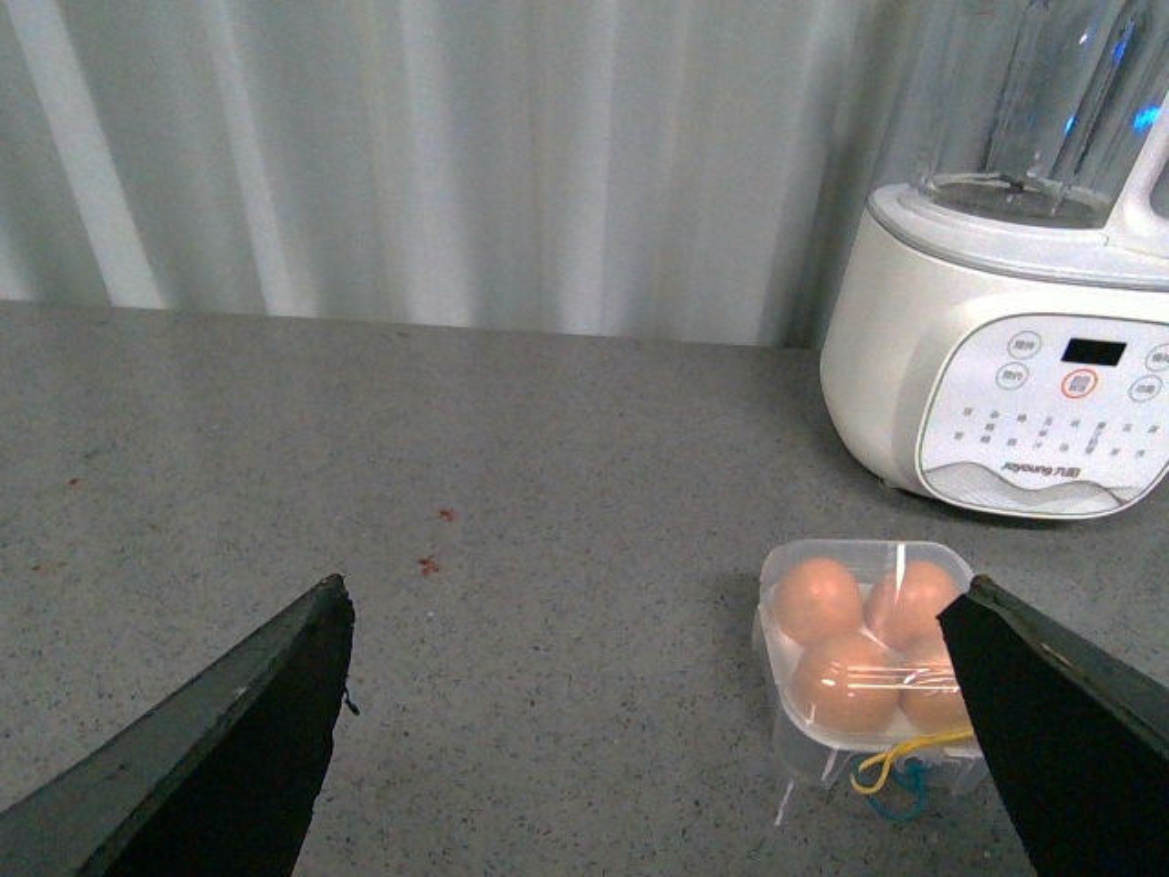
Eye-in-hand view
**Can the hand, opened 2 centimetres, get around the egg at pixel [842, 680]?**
no

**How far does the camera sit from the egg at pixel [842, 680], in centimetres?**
29.2 centimetres

